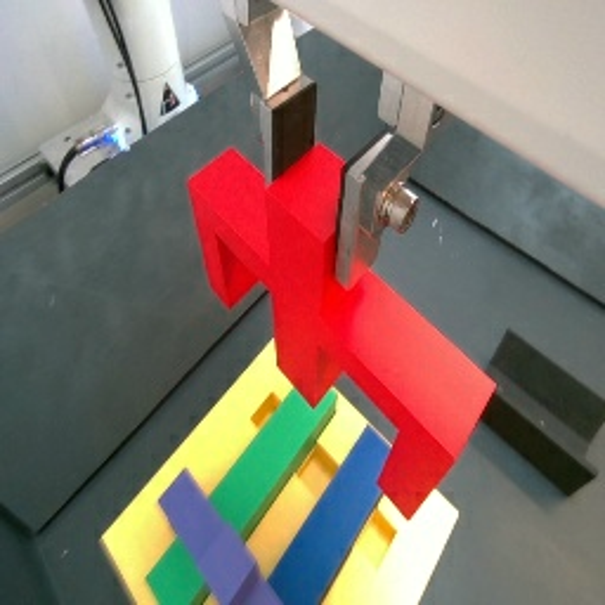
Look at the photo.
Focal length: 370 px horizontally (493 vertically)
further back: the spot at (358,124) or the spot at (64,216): The spot at (358,124).
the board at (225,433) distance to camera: 37.5 centimetres.
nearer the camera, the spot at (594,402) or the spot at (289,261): The spot at (289,261).
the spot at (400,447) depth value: 16.0 centimetres.
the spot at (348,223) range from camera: 12.7 centimetres.
